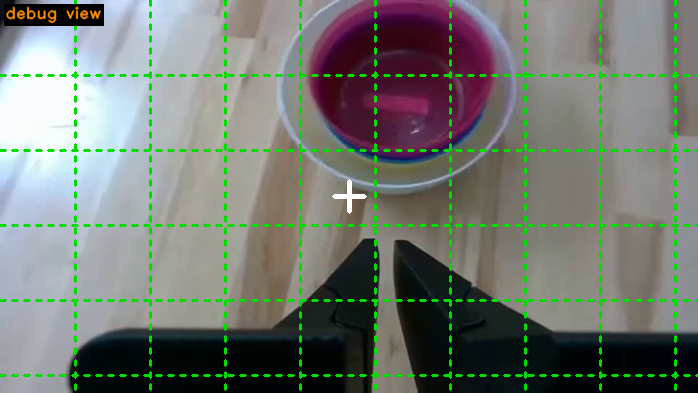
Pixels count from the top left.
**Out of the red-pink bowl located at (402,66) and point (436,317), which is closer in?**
Point (436,317) is the nearer one.

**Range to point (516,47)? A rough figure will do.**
I'd say 314 millimetres.

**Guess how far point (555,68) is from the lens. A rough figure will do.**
Maybe 304 millimetres.

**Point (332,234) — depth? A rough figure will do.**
Estimated at 276 millimetres.

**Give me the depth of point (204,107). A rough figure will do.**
About 320 millimetres.

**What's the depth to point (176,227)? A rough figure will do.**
Roughly 288 millimetres from the viewpoint.

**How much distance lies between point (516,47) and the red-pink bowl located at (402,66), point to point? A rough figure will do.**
Looks like 117 millimetres.

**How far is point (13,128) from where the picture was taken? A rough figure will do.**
I'd estimate 331 millimetres.

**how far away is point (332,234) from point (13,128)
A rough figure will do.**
Around 323 millimetres, point to point.

